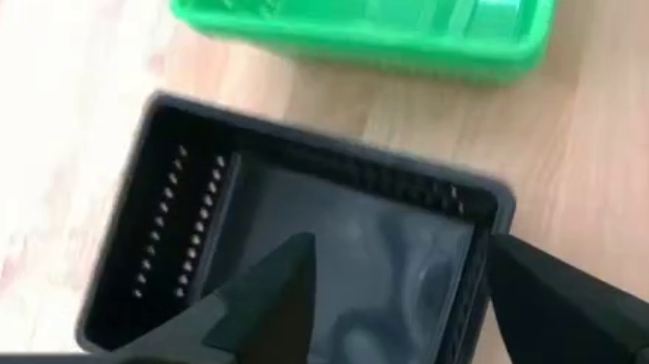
How far away does the point at (161, 21) sit from the point where this was shot? Reply in plain English. The depth is 311 mm.
Need the farther of the point at (564, 14) and the point at (80, 62) from the camera. Reply in plain English. It's the point at (80, 62).
How far does the camera sit from the point at (105, 264)? Reply in plain English. I'd say 210 mm.
In this picture, how far from the camera is the point at (6, 117)? Reply in plain English. The point at (6, 117) sits about 363 mm away.
Is the point at (571, 229) more than 300 mm from where the picture was taken? Reply YES or NO. NO
